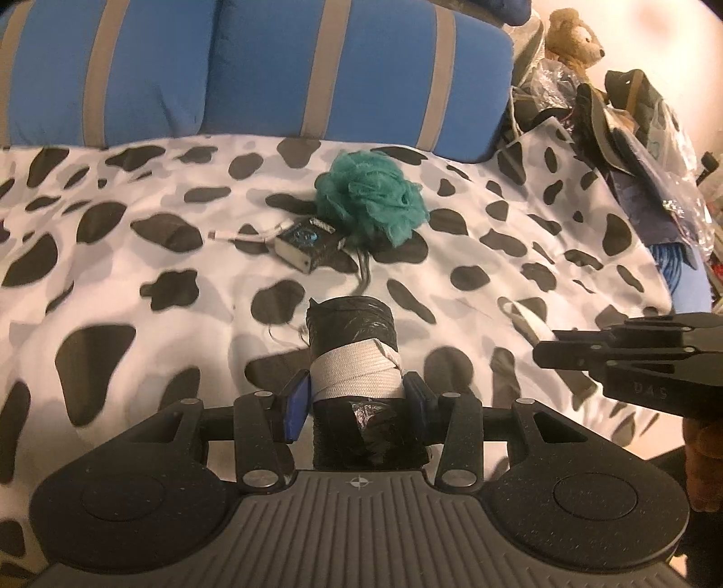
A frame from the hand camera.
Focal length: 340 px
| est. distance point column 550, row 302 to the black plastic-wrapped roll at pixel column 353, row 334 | 35 centimetres |
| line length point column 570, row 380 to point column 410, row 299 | 21 centimetres |
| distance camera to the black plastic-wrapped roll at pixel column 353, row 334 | 14 centimetres |
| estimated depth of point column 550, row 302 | 39 centimetres |
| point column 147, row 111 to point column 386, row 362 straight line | 54 centimetres |
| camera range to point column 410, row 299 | 34 centimetres |
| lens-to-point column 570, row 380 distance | 32 centimetres |
